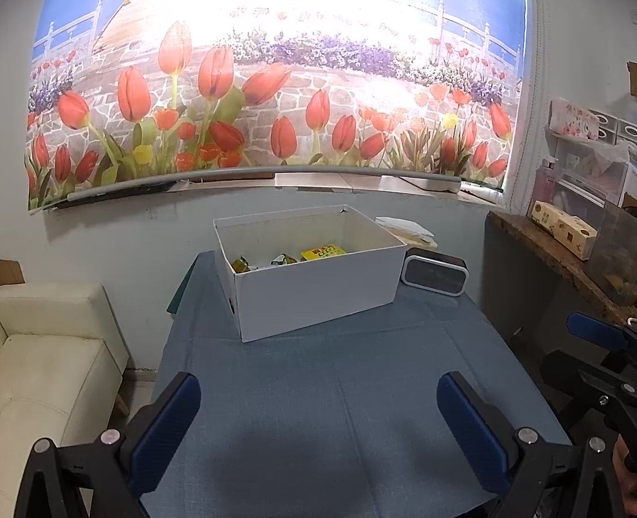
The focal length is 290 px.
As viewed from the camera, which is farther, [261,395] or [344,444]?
[261,395]

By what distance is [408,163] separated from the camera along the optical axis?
0.73 meters

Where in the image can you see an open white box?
[317,285]

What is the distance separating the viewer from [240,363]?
1.211ft

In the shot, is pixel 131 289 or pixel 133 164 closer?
pixel 133 164

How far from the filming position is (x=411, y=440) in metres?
0.28

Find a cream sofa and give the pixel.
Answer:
[30,388]

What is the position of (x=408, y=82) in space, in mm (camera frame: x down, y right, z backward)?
(-452, 222, -605)

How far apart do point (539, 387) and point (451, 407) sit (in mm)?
1520

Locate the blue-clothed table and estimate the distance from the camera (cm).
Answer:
(335, 416), 30.8 cm

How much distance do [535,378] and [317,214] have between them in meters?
1.37

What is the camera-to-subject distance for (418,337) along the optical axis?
0.44 metres

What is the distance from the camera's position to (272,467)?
0.795ft

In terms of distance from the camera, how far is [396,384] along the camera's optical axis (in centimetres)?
35.5

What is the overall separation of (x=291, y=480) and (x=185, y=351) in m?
0.24

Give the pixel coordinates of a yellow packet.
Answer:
(323, 252)

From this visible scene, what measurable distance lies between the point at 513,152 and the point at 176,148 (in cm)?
98.3

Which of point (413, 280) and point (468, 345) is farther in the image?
point (413, 280)

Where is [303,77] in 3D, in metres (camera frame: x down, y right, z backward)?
(-0.411, -0.035, -0.558)

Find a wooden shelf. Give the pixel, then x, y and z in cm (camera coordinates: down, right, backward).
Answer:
(560, 257), at (-2.5, 62.3, -55.1)

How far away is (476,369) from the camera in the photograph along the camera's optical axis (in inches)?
14.92

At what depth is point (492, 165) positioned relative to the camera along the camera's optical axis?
791 millimetres
